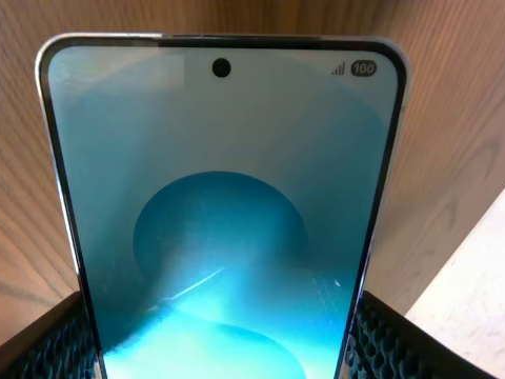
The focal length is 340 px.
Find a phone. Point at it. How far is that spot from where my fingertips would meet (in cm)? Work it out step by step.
Where the fingertips would meet: at (223, 310), depth ≈ 9.5 cm
Phone: at (222, 133), depth ≈ 7.1 cm
Ahead = object depth − fingertip depth = 7.1 − 9.5 = -2.4 cm
Right of the fingertips ≈ 0.0 cm
Down from the fingertips ≈ -4.5 cm
Straight-line distance = √(ahead² + right² + down²) = √((-2.4)² + 0.0² + (-4.5)²) = 5.1 cm
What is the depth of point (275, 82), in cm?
6.8
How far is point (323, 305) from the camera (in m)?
0.09
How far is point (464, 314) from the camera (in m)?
0.67
